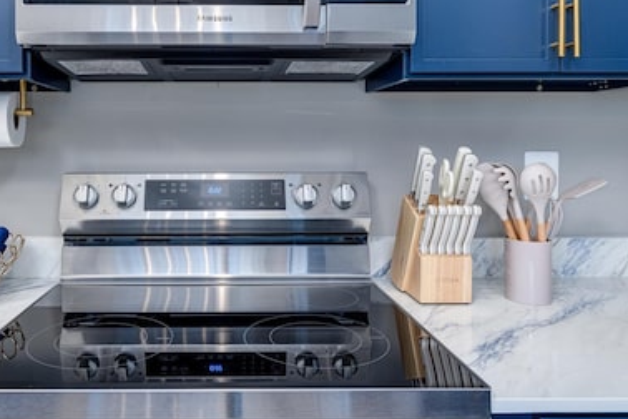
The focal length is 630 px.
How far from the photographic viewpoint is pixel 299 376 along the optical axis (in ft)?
3.33

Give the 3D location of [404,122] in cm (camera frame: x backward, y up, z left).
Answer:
(-172, 23, -24)

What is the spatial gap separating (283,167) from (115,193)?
444 millimetres

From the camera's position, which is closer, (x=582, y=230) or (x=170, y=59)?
(x=170, y=59)

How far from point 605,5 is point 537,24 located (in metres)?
0.15

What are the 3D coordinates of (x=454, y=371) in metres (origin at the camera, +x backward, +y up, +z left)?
(-1.05, -0.25, -0.22)

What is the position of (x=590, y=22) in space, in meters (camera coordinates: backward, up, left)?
(-1.41, 0.40, -0.58)

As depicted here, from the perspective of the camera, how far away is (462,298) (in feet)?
4.79

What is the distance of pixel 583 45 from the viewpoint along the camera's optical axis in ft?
4.62

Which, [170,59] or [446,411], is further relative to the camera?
[170,59]

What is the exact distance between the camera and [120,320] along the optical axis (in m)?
1.31

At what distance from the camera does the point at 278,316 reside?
4.51 ft

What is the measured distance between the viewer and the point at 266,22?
124 cm

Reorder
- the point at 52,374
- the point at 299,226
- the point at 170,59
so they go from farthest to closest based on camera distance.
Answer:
the point at 299,226, the point at 170,59, the point at 52,374

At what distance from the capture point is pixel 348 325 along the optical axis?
133 centimetres

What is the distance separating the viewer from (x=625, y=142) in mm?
1813

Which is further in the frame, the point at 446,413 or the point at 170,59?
the point at 170,59

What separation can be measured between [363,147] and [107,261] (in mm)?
732

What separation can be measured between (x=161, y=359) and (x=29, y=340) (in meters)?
0.28

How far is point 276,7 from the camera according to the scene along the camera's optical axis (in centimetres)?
125

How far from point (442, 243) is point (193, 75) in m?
0.72

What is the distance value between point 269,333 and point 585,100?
1101 mm

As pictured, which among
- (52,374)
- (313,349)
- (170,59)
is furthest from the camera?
(170,59)
